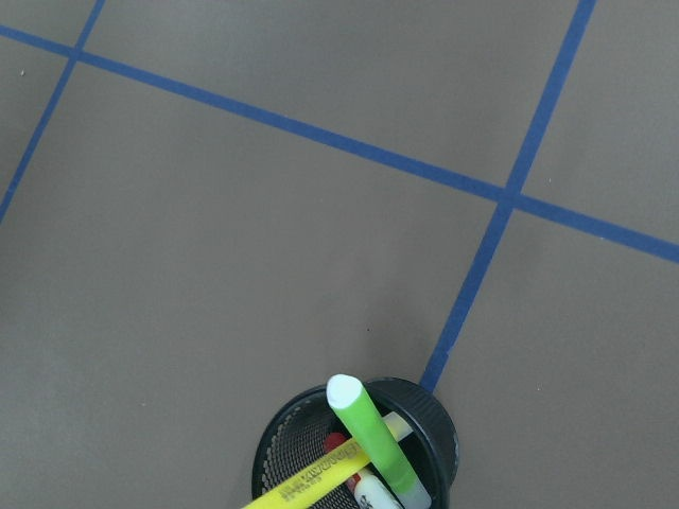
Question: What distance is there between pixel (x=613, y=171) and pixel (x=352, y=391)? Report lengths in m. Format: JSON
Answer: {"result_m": 0.206}

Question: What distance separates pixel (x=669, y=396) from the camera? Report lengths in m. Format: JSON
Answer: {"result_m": 0.259}

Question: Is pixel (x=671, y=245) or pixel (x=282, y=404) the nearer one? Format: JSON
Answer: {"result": "pixel (x=671, y=245)"}

